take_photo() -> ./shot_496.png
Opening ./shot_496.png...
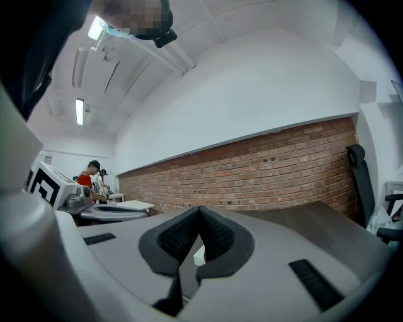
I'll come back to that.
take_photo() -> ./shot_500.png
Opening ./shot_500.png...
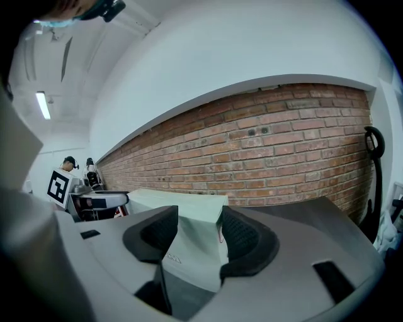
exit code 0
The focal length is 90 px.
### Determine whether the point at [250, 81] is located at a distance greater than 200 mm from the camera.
yes

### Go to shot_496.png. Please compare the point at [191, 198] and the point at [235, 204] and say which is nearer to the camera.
the point at [235, 204]

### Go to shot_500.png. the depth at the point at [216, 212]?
101 mm

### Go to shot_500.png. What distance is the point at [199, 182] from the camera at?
652 mm

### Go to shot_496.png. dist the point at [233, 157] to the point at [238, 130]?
260 mm

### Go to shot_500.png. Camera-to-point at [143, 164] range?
918 mm

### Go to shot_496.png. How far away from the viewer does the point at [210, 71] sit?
1006 mm

